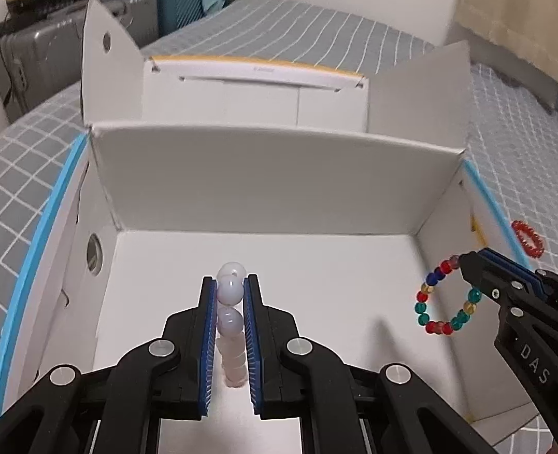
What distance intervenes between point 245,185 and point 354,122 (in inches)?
11.18

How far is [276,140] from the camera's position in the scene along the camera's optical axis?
0.23 meters

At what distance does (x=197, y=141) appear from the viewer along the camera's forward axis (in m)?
0.22

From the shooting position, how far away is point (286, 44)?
0.79m

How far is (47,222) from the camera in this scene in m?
0.14

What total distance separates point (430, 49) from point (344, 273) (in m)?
1.08

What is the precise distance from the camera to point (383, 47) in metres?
0.89

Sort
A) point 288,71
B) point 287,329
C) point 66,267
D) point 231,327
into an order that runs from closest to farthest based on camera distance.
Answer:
1. point 287,329
2. point 231,327
3. point 66,267
4. point 288,71

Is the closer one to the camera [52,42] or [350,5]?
[52,42]

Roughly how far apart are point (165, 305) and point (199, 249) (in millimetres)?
66

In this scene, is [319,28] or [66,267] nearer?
[66,267]

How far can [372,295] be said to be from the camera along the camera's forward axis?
29.3cm

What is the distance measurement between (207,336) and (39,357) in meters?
0.12

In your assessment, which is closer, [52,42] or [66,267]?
[66,267]

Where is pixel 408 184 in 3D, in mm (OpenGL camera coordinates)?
(125, 38, -287)

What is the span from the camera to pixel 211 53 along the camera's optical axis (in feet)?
2.24

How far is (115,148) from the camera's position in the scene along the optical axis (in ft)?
0.70

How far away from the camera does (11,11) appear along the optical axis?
435 millimetres

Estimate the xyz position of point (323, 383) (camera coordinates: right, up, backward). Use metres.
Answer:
(0.011, -0.035, -0.066)

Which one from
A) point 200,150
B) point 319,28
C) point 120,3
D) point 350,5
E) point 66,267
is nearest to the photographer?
point 66,267

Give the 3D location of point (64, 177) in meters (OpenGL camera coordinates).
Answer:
(-0.132, 0.030, -0.163)

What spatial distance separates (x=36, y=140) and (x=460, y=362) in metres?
0.58

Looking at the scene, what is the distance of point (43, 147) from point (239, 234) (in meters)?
0.30
